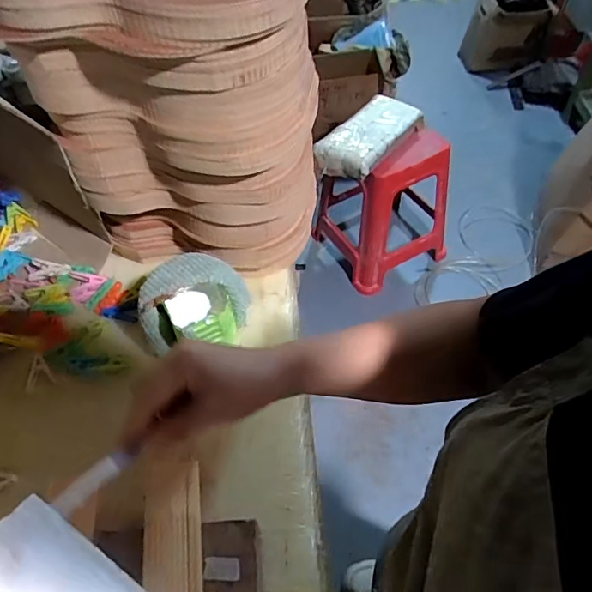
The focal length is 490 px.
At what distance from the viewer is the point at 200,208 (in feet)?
2.067

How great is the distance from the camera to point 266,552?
0.518m

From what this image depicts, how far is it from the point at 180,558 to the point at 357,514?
0.929m

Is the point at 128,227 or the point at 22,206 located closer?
the point at 128,227

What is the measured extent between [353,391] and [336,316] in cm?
133.4

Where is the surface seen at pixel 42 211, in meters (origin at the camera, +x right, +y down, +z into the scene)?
(-0.422, -0.141, 0.813)

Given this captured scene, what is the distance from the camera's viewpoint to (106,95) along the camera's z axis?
1.767 ft

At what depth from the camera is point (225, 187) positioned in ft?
1.932

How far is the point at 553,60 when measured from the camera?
225.4 cm

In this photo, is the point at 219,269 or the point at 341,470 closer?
the point at 219,269

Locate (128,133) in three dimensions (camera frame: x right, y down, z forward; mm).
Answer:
(-198, -192, 577)

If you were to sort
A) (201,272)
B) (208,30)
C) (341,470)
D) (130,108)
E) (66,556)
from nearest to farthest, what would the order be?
(66,556) → (208,30) → (130,108) → (201,272) → (341,470)

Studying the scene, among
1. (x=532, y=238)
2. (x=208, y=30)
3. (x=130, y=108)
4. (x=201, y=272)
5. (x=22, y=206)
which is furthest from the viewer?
(x=532, y=238)

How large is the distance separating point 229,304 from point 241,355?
9.69 inches

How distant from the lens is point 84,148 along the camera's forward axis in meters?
0.599

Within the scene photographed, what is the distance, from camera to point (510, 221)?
6.064 ft

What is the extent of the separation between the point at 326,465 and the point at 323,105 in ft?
4.370

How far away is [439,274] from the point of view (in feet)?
5.628

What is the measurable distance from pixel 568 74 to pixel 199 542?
8.491 feet

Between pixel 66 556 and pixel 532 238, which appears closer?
pixel 66 556

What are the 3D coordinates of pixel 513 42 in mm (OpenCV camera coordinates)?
(1043, -1216, 2346)

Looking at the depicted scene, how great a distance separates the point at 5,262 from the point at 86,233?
0.420 ft

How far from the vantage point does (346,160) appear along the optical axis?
1.336 meters
